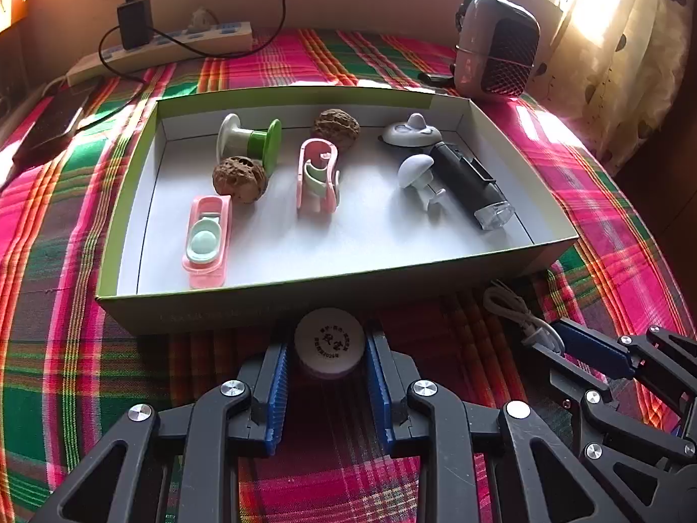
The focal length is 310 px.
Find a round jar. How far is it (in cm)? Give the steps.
Position in the image: (329, 342)
Endpoints: (329, 307), (329, 379)
Size in the image = 379 − 307 = 72 px
Real size ≈ 2.7 cm
Depth = focal length × real size ÷ size in the image = 310 × 2.7 ÷ 72 = 11.6 cm
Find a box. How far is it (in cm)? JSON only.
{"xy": [327, 306], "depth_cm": 12.2}
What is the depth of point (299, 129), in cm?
21.2
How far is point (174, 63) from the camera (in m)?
0.292
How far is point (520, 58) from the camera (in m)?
0.254
